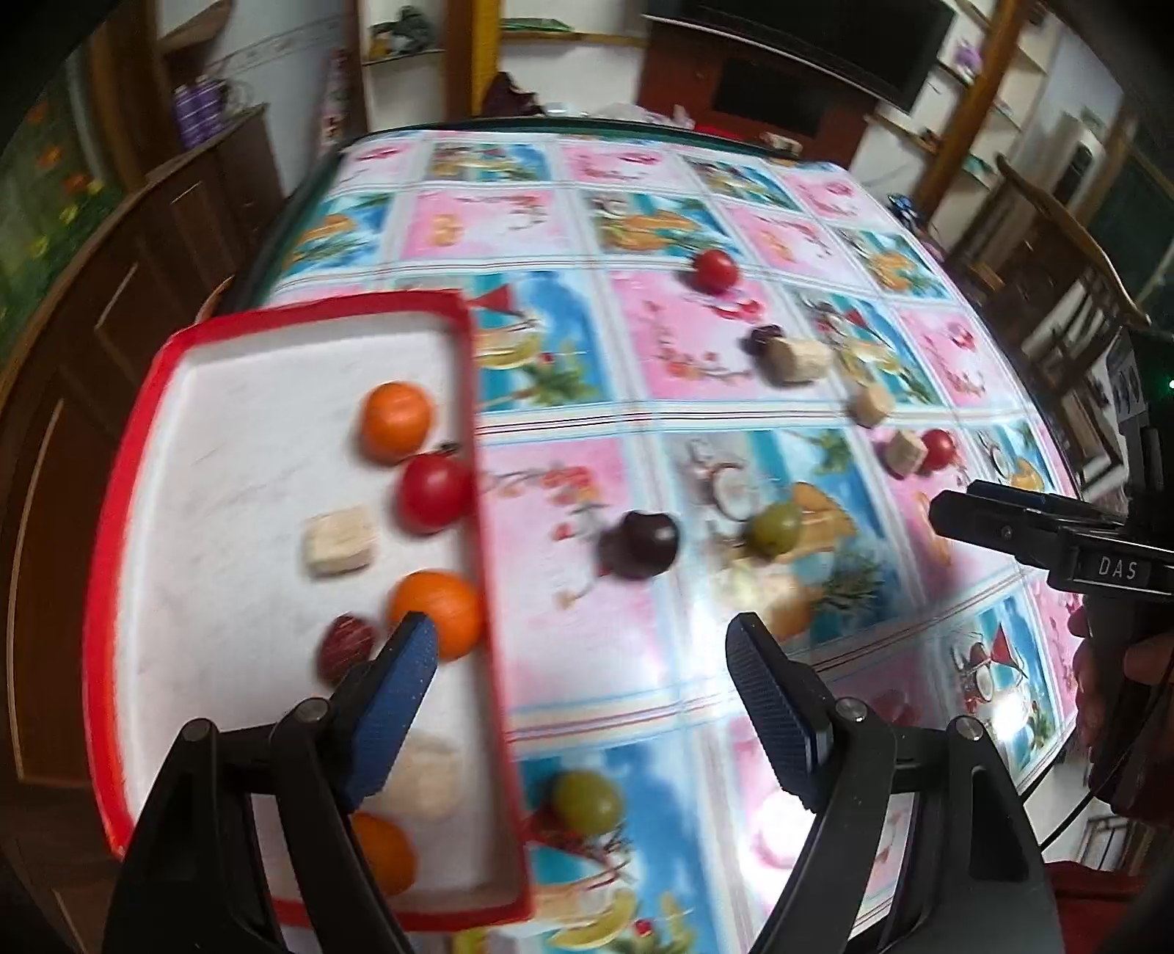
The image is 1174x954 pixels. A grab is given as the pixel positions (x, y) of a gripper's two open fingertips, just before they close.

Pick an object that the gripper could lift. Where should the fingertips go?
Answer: [[589, 542], [695, 558]]

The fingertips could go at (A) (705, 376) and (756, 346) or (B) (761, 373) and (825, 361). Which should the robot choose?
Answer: B

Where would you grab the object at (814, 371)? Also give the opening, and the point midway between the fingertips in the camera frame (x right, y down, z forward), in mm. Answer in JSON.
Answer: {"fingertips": [[748, 321], [822, 399]], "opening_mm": 74, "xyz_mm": [132, -91, 266]}

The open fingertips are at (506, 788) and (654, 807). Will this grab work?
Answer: No

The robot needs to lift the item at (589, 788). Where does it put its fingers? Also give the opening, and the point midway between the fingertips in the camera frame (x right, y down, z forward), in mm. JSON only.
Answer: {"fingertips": [[581, 853], [588, 744]], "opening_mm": 48, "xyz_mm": [1, 118, 148]}

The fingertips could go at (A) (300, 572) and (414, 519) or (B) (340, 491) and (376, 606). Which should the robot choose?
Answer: B

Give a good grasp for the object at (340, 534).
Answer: [[340, 505], [358, 597]]

